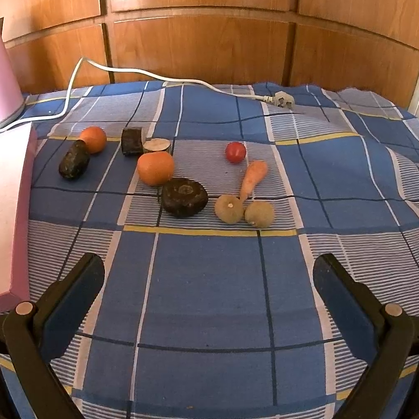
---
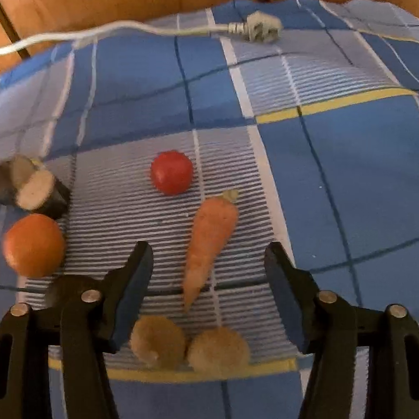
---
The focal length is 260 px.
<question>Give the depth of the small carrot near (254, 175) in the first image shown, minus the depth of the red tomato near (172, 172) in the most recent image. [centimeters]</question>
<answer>13.0 centimetres</answer>
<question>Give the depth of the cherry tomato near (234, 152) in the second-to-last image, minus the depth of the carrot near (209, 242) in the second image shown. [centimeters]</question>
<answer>17.7 centimetres</answer>
